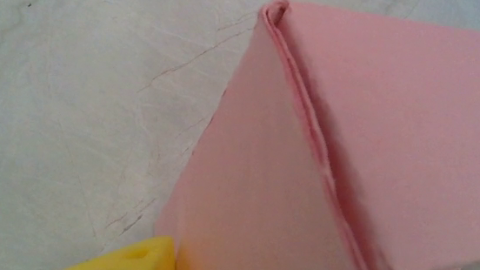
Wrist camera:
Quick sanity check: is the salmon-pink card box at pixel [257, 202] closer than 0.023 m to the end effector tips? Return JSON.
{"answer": false}
